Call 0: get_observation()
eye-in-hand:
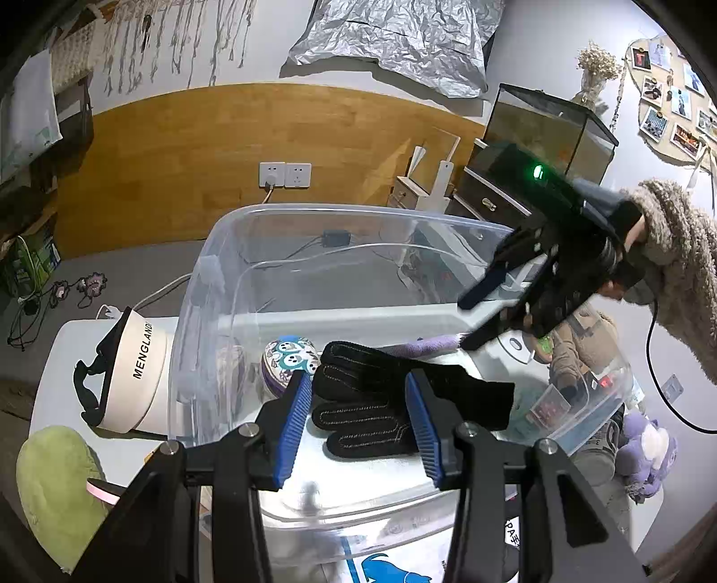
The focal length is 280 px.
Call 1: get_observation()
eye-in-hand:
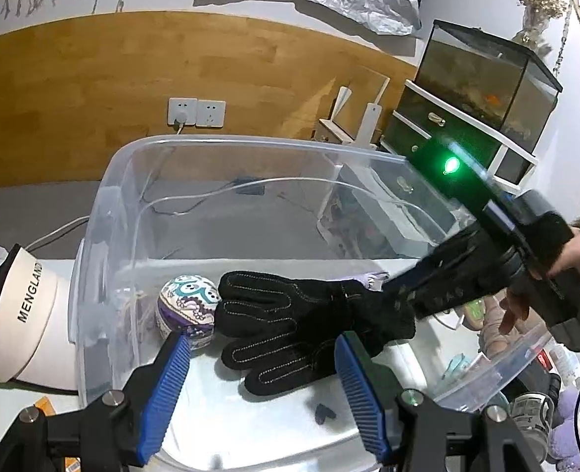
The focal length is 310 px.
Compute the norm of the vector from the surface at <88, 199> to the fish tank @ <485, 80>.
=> 1065 mm.
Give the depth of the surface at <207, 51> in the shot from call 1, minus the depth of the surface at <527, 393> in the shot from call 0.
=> 330 mm.
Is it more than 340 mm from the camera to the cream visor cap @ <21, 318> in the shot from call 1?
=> No.
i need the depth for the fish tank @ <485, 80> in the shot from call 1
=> 467 mm.
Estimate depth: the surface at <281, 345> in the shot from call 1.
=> 277 mm.
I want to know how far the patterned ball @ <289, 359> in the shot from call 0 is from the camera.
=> 281 mm.
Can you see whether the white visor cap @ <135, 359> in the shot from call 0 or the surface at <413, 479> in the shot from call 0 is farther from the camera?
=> The surface at <413, 479> in the shot from call 0.
